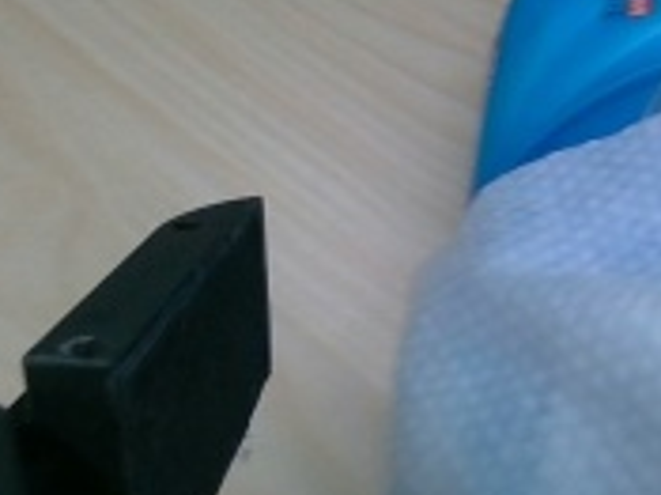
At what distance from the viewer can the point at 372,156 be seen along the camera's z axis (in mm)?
231

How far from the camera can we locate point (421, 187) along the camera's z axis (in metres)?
0.224

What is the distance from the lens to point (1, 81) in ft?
0.821

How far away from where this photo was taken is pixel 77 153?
23.3cm

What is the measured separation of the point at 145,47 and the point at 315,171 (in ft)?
0.240

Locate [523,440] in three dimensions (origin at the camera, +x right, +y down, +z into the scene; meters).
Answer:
(0.030, 0.030, 0.127)

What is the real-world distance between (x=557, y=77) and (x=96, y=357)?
136 millimetres

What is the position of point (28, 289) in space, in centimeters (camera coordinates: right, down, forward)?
(-6.9, 0.9, 20.7)

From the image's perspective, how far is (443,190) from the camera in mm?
224

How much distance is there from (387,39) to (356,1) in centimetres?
2.2

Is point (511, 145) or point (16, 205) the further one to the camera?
point (16, 205)

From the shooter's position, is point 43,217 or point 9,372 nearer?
point 9,372

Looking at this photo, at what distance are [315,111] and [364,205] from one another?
38mm

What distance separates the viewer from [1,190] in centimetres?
22.6

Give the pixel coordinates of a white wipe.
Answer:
(636,360)

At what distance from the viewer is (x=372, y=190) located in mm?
224

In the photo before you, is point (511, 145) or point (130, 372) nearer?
point (130, 372)

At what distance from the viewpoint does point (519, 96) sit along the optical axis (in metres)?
0.181
